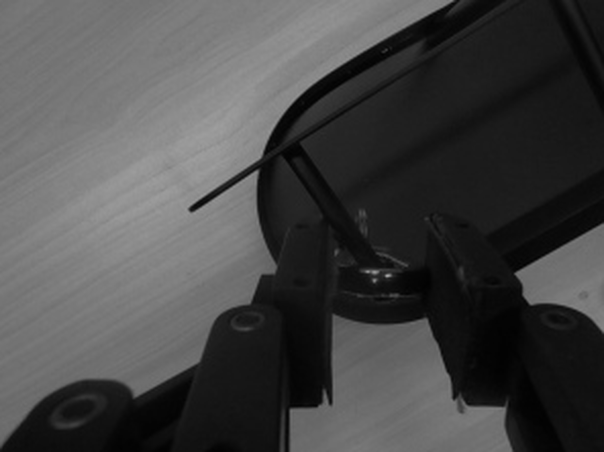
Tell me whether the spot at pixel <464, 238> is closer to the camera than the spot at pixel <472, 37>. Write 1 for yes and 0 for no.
1

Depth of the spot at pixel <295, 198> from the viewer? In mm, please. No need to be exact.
280 mm, roughly.

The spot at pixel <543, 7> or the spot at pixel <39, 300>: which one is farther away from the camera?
the spot at pixel <39, 300>

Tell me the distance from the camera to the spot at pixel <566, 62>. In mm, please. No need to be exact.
257 mm.

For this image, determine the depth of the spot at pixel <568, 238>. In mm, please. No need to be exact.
Depth: 269 mm.

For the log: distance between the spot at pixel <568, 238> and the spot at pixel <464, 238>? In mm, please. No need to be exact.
Best guess: 225 mm.

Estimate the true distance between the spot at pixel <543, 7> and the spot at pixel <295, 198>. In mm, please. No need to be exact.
Looks like 190 mm.

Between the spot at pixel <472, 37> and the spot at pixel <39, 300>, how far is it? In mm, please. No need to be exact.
About 319 mm apart.

